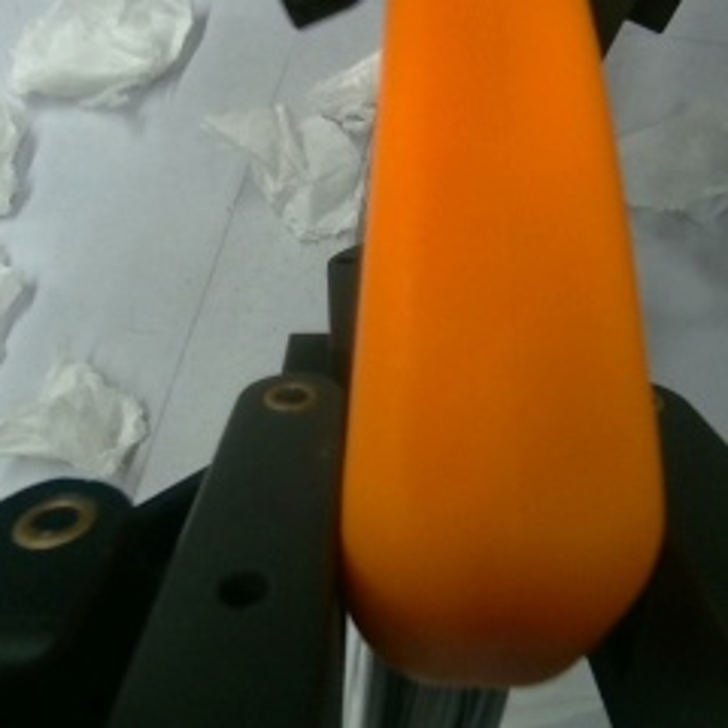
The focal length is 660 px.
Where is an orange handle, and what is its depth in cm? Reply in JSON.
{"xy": [505, 492], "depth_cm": 6.1}
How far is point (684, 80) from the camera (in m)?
0.20
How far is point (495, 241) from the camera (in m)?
0.07
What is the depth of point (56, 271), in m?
0.21
